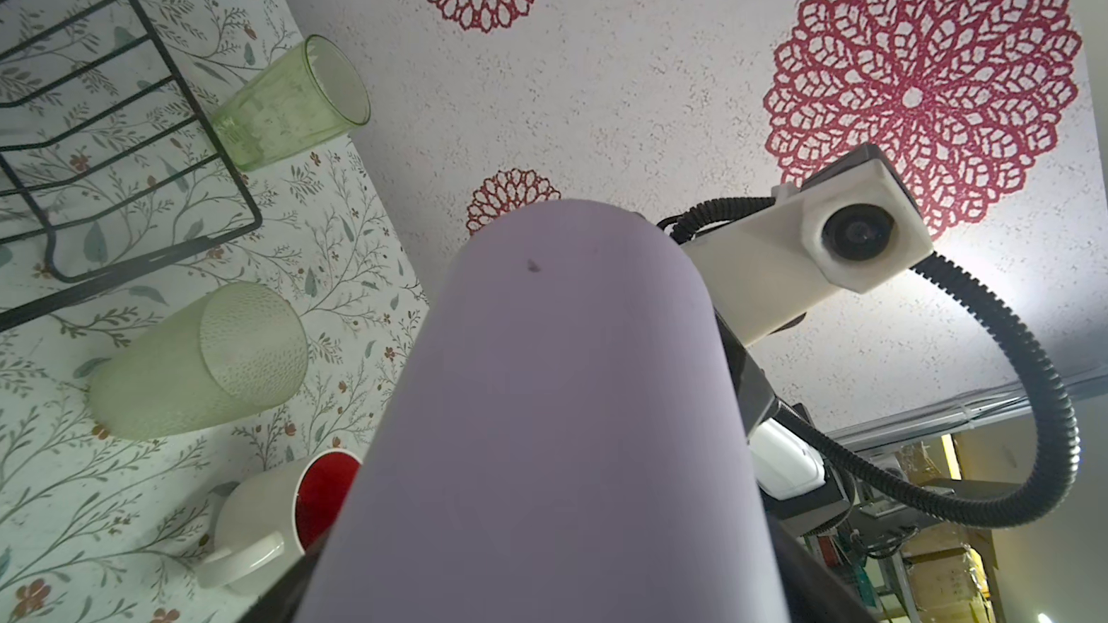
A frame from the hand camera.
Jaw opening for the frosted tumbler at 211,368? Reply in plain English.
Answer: About 68 mm.
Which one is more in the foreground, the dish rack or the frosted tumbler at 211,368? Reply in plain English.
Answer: Pretty sure it's the frosted tumbler.
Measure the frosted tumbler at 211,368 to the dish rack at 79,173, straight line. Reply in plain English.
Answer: That's roughly 210 mm.
